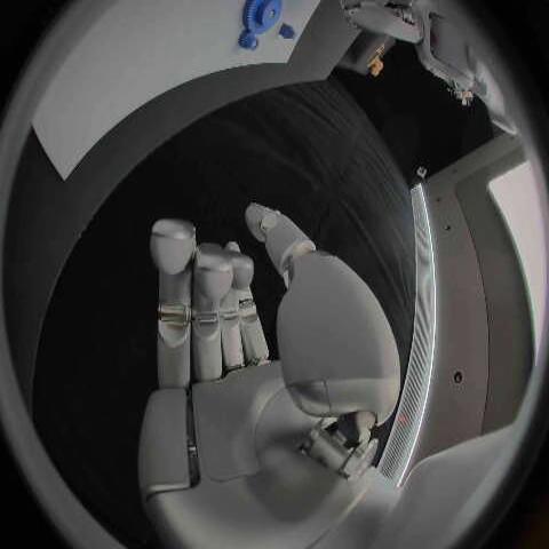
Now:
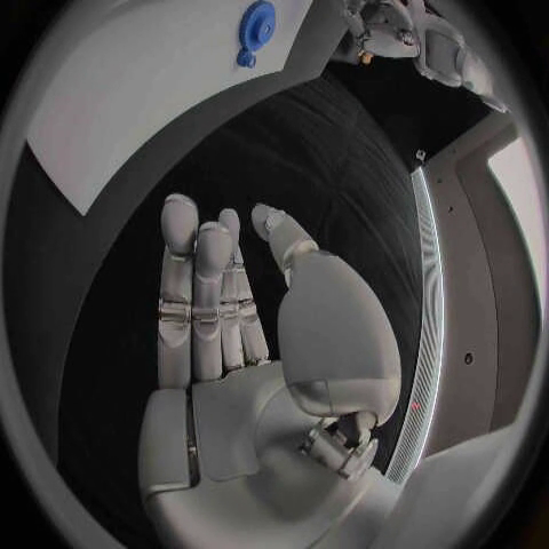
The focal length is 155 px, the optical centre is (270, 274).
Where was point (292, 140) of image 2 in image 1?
[294, 141]
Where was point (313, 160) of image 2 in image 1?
[314, 164]
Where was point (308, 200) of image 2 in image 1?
[305, 202]
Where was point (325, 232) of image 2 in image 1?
[322, 235]
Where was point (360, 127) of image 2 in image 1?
[364, 138]
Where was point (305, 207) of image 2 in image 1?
[302, 209]
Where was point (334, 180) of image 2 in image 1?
[333, 185]
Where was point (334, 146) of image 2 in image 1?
[336, 153]
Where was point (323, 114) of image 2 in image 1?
[327, 121]
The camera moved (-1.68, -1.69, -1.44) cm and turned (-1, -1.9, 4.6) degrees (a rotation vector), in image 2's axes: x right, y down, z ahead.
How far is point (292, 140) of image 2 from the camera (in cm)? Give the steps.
In image 1: (294, 141)
Lens distortion: too large to triangulate
Depth ≈ 81.6 cm
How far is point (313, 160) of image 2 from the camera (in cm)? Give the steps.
In image 1: (314, 164)
Lens distortion: too large to triangulate
Depth ≈ 85.6 cm
